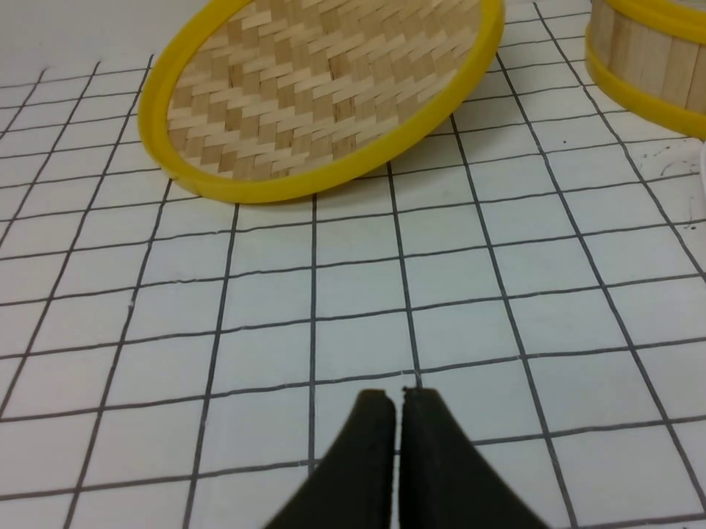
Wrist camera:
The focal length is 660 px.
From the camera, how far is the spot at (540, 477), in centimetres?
24.8
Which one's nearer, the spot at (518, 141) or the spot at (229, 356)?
spot at (229, 356)
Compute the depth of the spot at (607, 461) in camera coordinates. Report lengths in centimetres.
25.0
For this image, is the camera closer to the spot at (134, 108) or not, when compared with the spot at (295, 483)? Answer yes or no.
No
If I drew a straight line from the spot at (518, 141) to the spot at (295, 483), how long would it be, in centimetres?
26.2
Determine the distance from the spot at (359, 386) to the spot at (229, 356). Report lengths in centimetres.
6.6
